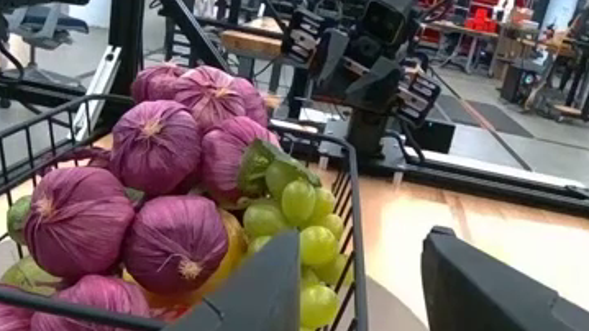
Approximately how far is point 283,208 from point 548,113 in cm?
621.3

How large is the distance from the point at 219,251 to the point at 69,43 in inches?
149.05

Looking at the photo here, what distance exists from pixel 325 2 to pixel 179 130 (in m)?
0.365

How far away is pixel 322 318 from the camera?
23.3 cm

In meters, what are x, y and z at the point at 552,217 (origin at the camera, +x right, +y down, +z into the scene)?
(0.358, 0.072, 0.724)

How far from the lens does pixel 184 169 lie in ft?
0.918

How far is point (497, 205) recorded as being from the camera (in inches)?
28.66

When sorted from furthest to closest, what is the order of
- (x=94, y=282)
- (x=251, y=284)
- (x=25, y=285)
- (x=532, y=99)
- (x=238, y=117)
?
(x=532, y=99)
(x=238, y=117)
(x=25, y=285)
(x=94, y=282)
(x=251, y=284)

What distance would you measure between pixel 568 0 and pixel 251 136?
680.6 cm

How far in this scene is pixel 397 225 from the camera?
0.606 meters

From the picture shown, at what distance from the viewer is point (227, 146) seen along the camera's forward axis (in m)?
0.290

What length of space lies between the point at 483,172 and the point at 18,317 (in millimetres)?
711

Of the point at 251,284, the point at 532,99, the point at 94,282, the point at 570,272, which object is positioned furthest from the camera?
the point at 532,99

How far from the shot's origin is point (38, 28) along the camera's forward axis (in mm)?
3363

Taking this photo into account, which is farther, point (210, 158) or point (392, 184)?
point (392, 184)

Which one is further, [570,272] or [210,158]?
[570,272]

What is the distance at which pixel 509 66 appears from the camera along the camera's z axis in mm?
6018

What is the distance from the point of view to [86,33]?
366.8 centimetres

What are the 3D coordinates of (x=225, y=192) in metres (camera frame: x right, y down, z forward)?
(-0.037, 0.015, 0.290)

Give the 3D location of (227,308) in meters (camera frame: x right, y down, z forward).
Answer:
(-0.009, 0.020, 0.073)

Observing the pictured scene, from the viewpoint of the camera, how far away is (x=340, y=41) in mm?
588

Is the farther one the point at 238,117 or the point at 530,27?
the point at 530,27

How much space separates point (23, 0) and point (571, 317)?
3.136 feet
